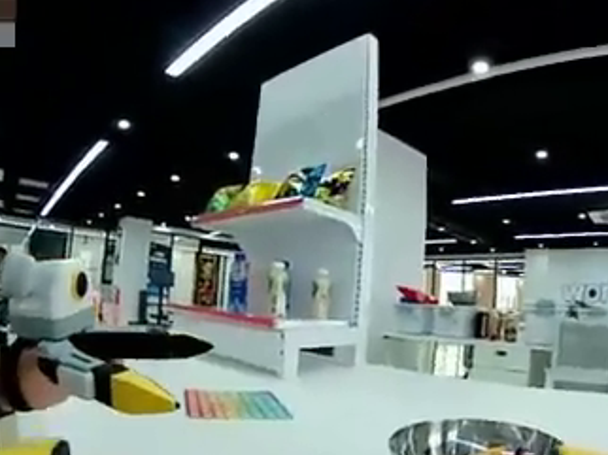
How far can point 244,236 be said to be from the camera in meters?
1.672

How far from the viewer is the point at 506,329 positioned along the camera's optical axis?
94.10 inches

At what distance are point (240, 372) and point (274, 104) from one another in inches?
52.47

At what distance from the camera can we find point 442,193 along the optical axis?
5535 millimetres

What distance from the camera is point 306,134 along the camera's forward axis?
5.587 ft

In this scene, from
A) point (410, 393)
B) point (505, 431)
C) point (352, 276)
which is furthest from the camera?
point (352, 276)

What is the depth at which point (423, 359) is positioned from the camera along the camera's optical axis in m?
2.965

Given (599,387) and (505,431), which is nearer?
(505,431)

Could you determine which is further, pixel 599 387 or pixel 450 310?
pixel 450 310

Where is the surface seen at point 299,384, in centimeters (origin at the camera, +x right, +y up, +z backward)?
(-1.3, -41.8, -100.6)

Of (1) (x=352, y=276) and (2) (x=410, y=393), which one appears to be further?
(1) (x=352, y=276)

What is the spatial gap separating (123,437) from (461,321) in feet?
8.171

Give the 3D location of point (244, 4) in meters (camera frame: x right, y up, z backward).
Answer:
(-0.341, 1.302, -2.040)

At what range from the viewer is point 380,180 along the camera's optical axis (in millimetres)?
3444

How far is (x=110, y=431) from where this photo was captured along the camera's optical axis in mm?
517

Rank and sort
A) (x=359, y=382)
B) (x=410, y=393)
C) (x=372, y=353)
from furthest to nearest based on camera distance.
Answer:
(x=372, y=353) → (x=359, y=382) → (x=410, y=393)

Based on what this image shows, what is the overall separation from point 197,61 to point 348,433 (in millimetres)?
2664

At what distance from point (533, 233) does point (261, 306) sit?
20.504ft

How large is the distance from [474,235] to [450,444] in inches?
232.58

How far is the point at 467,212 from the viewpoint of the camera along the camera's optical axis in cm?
570.9

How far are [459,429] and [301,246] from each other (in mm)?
1138

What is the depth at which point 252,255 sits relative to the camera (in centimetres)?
169.3

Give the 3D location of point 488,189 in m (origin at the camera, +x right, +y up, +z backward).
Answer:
(2.548, 0.561, -5.111)
